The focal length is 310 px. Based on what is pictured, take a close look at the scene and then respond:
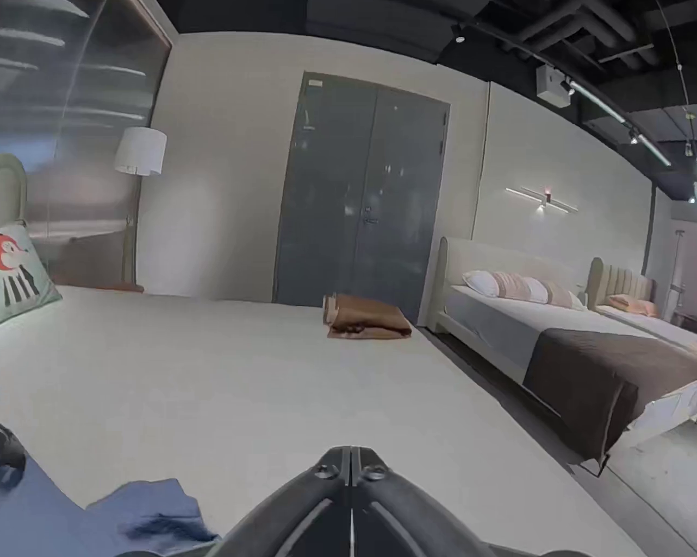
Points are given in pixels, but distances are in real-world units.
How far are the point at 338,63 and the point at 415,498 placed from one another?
3.286 meters

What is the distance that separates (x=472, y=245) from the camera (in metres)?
2.846

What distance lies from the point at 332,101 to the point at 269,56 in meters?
0.786

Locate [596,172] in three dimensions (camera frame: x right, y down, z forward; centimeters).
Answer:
(324.5, -152.4, 310.9)

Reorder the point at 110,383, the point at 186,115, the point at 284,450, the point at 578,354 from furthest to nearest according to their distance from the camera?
the point at 186,115, the point at 578,354, the point at 110,383, the point at 284,450

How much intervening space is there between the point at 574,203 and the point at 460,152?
170.9 cm

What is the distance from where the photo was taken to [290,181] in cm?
268.5

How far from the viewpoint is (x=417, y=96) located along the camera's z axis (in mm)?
2713

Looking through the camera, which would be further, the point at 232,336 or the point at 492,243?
the point at 492,243

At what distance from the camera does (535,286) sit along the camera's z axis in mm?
2622

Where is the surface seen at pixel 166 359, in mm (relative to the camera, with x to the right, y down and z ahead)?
(-418, 174, 613)

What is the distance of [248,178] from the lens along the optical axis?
2610 millimetres

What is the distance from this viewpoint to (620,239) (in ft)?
10.900

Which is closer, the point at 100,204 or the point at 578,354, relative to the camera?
the point at 578,354

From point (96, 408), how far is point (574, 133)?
4681 mm

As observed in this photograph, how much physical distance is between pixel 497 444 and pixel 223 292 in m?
2.682

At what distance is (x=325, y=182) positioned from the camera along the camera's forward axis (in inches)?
107.80

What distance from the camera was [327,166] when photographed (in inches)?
106.93

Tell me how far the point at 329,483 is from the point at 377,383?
24.01 inches

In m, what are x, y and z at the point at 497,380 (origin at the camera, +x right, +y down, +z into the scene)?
(1.039, 0.690, 1.908)

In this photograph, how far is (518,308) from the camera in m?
2.023

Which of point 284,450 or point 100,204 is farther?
point 100,204

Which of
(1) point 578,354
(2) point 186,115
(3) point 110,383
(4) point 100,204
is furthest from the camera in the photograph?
(2) point 186,115
